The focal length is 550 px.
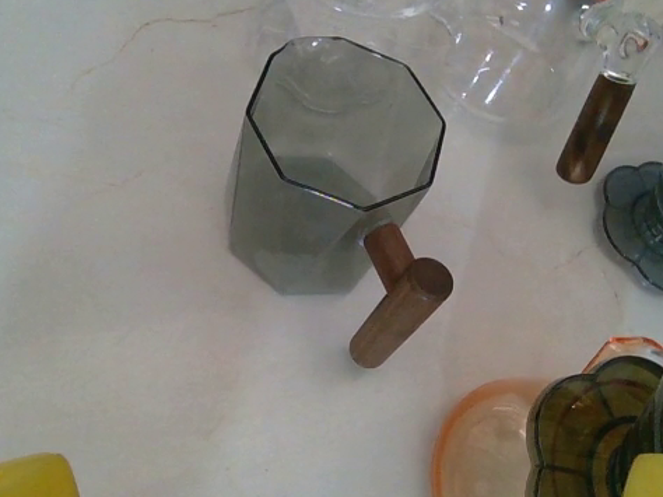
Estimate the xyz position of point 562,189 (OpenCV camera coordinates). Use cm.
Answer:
(15.4, -3.9, 36.5)

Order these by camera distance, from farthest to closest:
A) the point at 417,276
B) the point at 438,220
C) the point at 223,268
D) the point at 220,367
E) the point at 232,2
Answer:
the point at 232,2 → the point at 438,220 → the point at 223,268 → the point at 220,367 → the point at 417,276

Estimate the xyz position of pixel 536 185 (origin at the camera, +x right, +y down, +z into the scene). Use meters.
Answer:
(0.135, -0.041, 0.361)

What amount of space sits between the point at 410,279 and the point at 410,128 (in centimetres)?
7.7

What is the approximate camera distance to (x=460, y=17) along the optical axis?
407mm

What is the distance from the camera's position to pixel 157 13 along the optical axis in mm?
345

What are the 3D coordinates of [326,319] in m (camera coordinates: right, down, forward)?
(-0.002, 0.038, 0.290)

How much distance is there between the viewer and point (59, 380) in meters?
0.248

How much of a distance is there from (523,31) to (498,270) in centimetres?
20.4

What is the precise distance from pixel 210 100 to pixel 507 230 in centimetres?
19.6

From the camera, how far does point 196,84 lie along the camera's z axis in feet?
1.083

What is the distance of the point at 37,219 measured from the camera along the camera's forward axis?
0.276m

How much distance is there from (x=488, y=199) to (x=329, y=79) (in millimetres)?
157

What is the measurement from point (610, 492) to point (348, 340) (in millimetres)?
140

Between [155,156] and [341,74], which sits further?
[155,156]

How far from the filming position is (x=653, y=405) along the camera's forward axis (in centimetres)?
15.2

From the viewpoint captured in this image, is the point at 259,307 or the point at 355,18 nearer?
the point at 259,307

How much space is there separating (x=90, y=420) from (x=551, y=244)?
279mm

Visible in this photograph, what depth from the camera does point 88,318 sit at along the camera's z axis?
0.262 meters

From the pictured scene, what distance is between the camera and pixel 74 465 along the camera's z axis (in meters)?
0.236

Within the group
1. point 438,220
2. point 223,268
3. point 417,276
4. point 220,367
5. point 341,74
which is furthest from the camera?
point 438,220

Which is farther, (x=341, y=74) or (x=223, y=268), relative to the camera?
(x=223, y=268)

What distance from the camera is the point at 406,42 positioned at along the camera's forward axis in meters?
0.383
